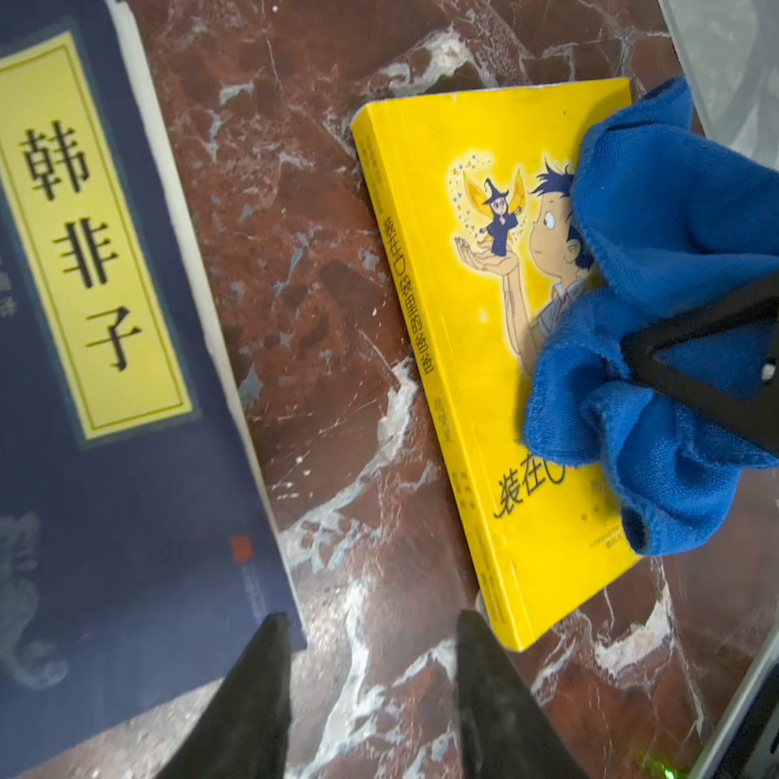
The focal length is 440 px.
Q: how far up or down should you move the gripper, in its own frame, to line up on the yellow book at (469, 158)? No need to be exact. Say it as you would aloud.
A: Up nine centimetres
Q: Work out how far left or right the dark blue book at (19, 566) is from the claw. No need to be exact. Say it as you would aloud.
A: Left ten centimetres
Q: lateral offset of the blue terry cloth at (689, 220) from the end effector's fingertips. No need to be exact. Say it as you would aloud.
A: Right sixteen centimetres
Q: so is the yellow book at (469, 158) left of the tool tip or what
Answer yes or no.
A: No
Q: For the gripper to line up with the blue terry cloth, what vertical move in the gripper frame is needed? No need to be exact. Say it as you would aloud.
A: Up six centimetres
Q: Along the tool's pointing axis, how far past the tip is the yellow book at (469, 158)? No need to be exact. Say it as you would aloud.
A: Fourteen centimetres
